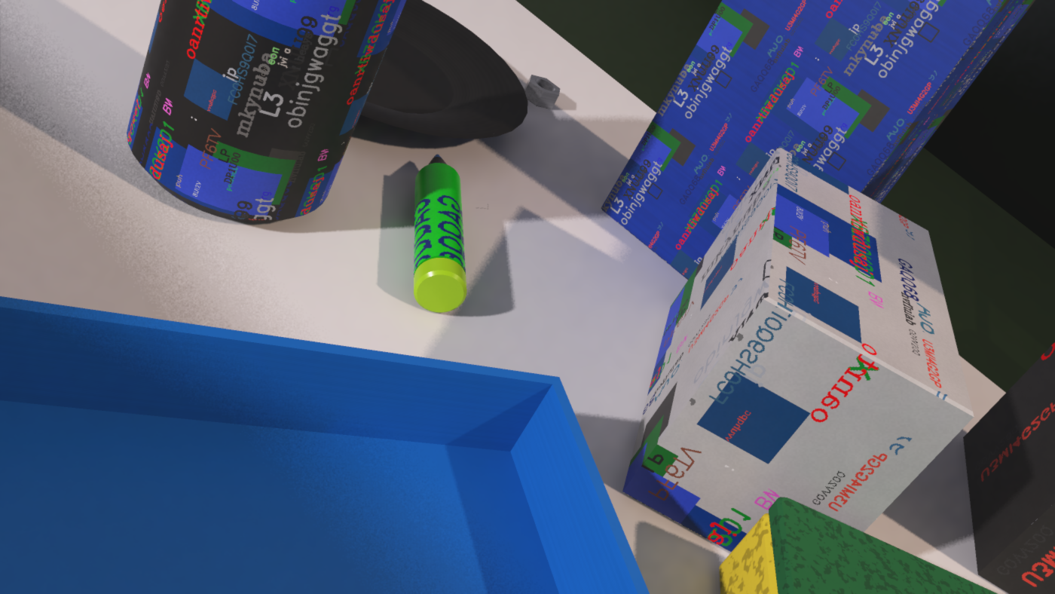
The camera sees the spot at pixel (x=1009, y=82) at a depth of 142.3 inches.
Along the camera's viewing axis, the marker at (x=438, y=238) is 12.9 inches out.
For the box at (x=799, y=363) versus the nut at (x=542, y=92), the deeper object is the nut.
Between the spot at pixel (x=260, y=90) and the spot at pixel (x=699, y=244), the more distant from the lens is the spot at pixel (x=699, y=244).
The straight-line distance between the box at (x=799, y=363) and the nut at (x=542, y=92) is 10.4 inches.
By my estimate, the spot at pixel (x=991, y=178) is 145.2 inches from the camera.
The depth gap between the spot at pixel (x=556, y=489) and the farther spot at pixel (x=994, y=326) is 96.2 inches.
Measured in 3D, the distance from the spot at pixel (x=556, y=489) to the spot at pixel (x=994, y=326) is 108.0 inches.
